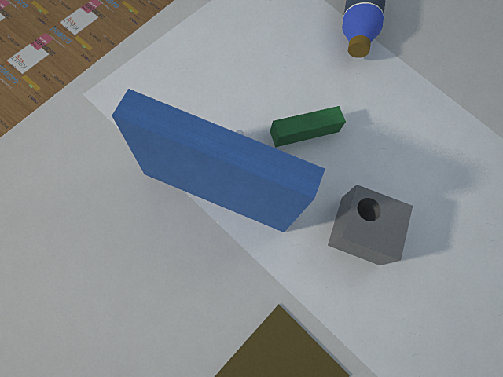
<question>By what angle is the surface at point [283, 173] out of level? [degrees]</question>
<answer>0</answer>
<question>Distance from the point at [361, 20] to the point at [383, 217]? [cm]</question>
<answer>28</answer>
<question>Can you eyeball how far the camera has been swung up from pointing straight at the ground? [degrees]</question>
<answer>19</answer>
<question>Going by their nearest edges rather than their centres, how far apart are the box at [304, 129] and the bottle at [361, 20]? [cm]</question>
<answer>10</answer>
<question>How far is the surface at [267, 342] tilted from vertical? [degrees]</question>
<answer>90</answer>
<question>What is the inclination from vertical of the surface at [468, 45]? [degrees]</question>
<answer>90</answer>
